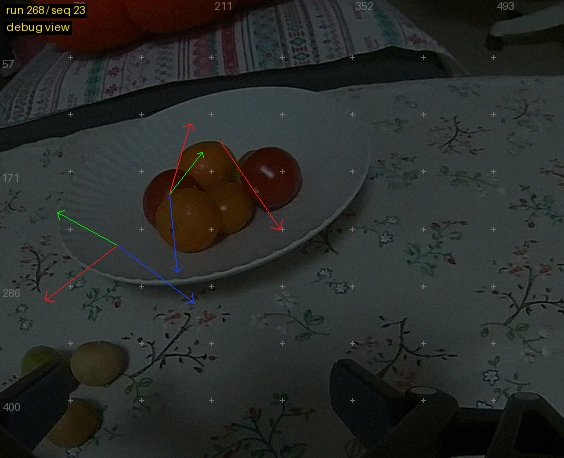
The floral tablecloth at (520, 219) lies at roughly 280 millimetres from the camera.
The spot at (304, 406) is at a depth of 207 millimetres.
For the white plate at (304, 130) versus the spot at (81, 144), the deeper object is the spot at (81, 144).
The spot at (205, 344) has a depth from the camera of 242 millimetres.
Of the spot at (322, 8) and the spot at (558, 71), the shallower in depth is the spot at (322, 8).
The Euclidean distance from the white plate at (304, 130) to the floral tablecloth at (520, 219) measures 163 millimetres.
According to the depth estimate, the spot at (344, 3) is 473 millimetres from the camera.
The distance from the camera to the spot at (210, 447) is 195 millimetres.
